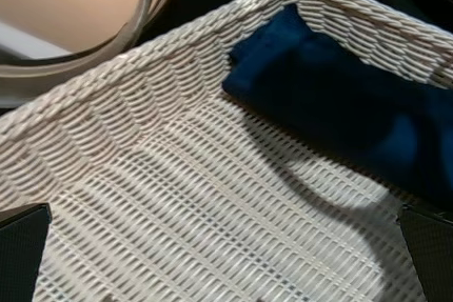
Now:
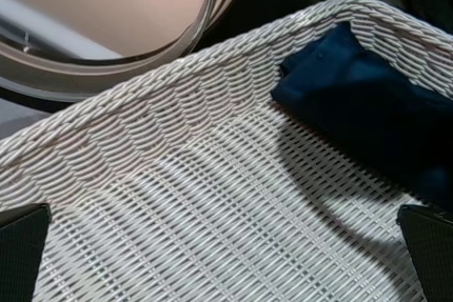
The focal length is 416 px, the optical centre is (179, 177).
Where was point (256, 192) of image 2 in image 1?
[214, 190]
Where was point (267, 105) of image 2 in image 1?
[219, 96]
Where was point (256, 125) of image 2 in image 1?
[210, 118]
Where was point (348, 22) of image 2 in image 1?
[295, 4]
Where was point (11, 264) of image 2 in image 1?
on the gripper
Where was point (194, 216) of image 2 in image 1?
[150, 222]
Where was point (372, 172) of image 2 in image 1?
[331, 158]
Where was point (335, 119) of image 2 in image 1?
[290, 106]
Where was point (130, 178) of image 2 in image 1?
[78, 188]
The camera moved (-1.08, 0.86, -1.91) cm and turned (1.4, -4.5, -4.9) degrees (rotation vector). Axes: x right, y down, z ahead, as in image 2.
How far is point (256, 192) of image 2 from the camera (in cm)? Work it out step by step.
In image 1: (214, 190)
Lens distortion: small
With the camera's turn undone = (214, 190) rotated by (-1.4, 4.5, 4.9) degrees = (246, 205)
Shift in y = 205 − 192 = 13 px
Pixels from centre = 205 − 177 = 28 px
Depth = (focal length × move down − pixels from centre × move ahead) / shift = (416 × 0.86 − 28 × (-1.91)) / 13 = (357.76 − (-53.48)) / 13 = 411.24 / 13 = 31.6 cm
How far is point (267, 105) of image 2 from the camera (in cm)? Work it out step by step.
In image 1: (219, 96)
Lens distortion: small
With the camera's turn undone = (219, 96) rotated by (-1.4, 4.5, 4.9) degrees = (258, 111)
Shift in x = 258 − 267 = -9 px, too small to triangulate
Estimated depth ≈ 35.4 cm
